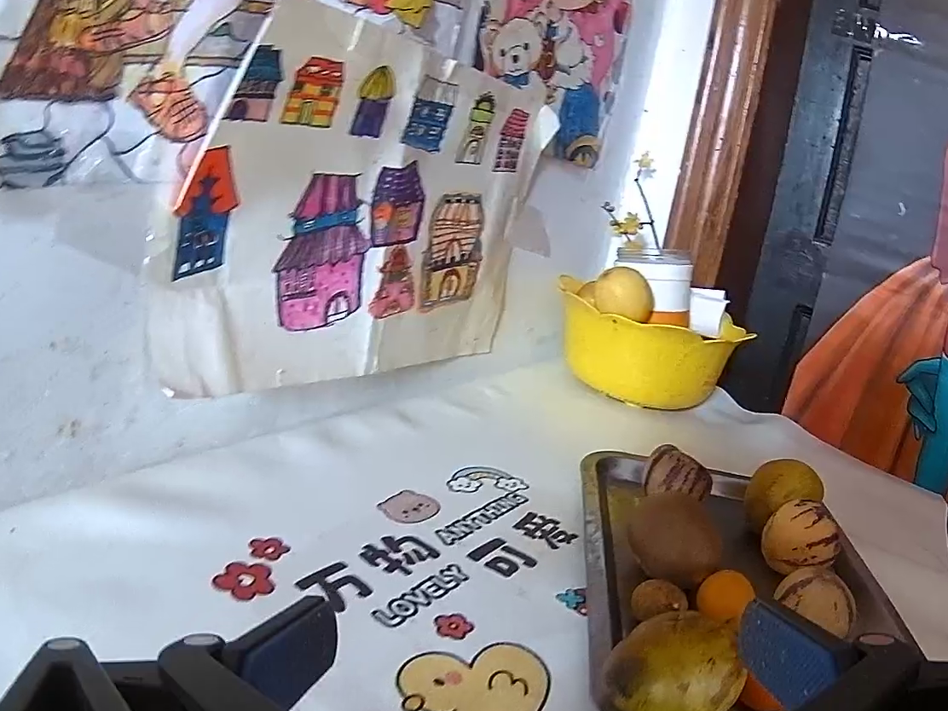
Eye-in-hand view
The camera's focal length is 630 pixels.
Q1. Which is nearest the camera out of the large yellow-green fruit at [676, 675] and the tray at [615, 575]?
A1. the large yellow-green fruit

Q2. How wide is the large brown kiwi-like fruit at [671, 533], for grasping purposes?
A2. About 4.8 centimeters across.

Q3. Does the white cloth at [112, 563] or the yellow bowl at [633, 363] sit farther from the camera?
A3. The yellow bowl, I'd say.

